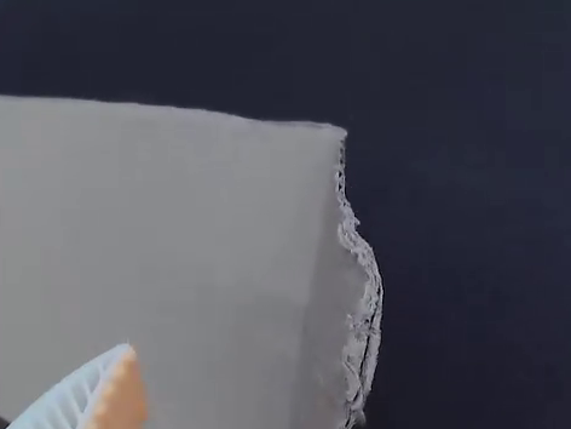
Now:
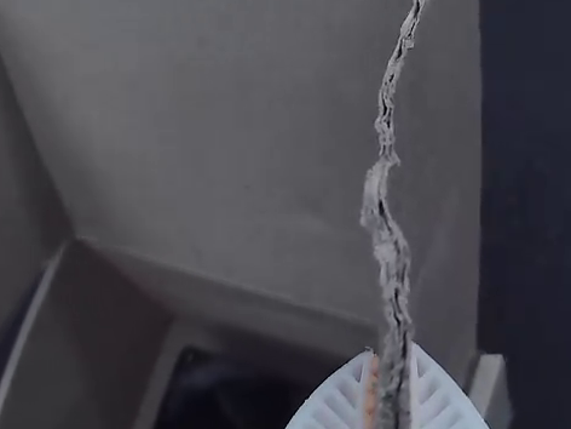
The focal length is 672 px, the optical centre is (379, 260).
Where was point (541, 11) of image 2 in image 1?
[415, 121]
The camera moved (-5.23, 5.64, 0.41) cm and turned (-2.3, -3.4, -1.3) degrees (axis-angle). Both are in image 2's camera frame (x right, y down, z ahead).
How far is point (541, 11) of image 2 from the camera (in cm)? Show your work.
In image 1: (415, 121)
Lens distortion: too large to triangulate
Depth ≈ 36.6 cm
